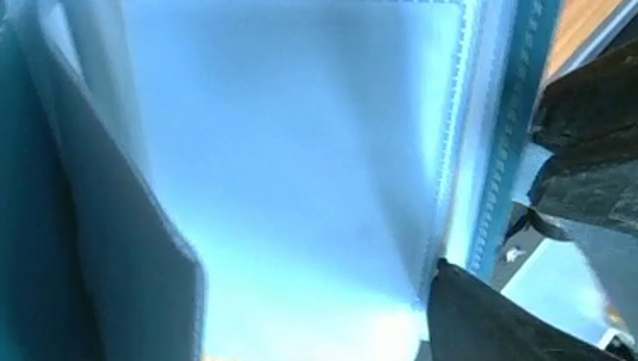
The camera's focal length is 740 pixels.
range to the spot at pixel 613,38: 34 cm
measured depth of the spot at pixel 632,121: 12 cm
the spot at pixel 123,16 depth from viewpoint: 10 cm
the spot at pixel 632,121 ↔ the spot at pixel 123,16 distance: 8 cm
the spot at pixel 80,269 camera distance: 11 cm
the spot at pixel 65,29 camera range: 10 cm
